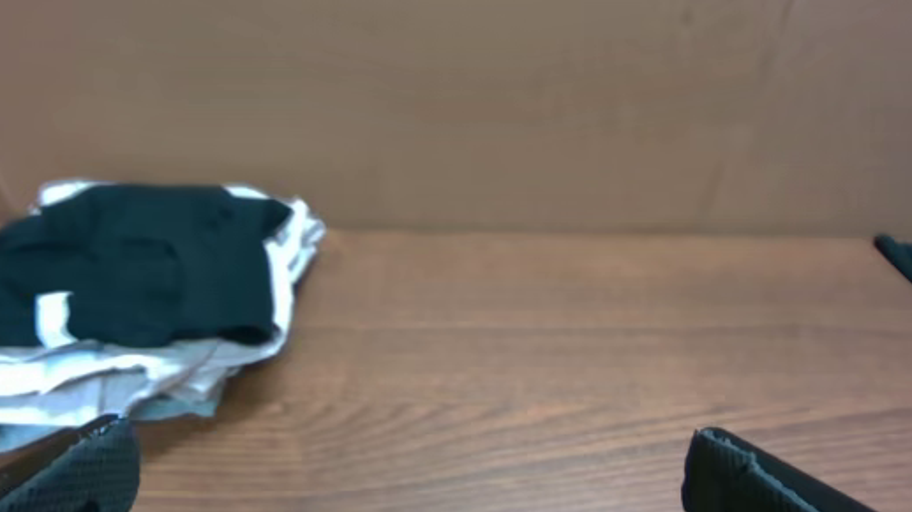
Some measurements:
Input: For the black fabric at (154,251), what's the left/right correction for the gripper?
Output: Left: 188 mm.
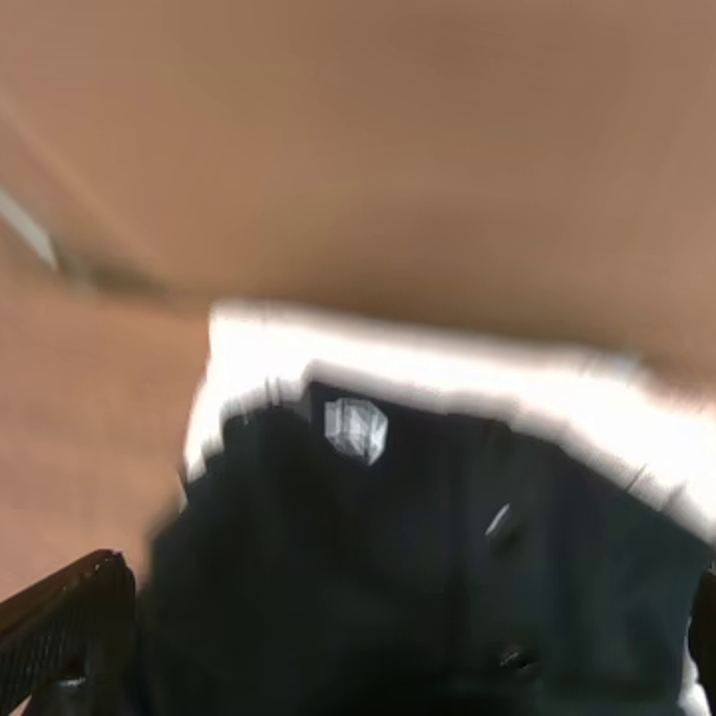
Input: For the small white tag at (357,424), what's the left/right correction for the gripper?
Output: Left: 25 mm.
